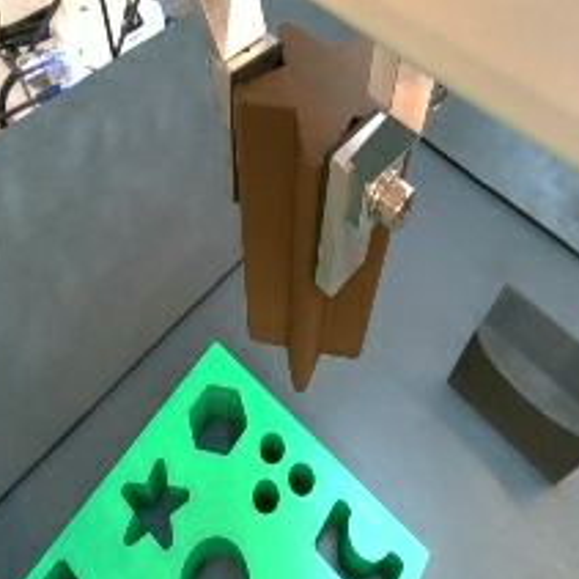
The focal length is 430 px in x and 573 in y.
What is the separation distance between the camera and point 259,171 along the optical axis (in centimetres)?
13.9

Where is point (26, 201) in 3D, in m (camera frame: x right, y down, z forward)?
(-0.239, -0.060, 0.376)

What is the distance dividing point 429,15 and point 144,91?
424mm

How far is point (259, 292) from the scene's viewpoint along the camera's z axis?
0.17m

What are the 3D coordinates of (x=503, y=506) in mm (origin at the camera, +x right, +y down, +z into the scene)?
(198, 151, 402)

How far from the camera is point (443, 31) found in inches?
2.73

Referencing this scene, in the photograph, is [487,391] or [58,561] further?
[487,391]

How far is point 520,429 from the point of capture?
413 mm

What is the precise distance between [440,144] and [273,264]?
21.58 inches

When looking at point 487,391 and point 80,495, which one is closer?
point 80,495

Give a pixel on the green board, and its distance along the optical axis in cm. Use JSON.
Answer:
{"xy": [116, 544], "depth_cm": 31.9}

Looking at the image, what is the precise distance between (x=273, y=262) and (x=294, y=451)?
0.757 feet

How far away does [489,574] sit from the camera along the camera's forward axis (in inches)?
14.73

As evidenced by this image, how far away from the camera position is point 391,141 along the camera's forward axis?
11.3cm

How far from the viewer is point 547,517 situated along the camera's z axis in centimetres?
40.0

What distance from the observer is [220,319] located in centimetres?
47.9

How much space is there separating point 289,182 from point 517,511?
38.0 centimetres

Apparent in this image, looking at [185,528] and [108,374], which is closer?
[185,528]
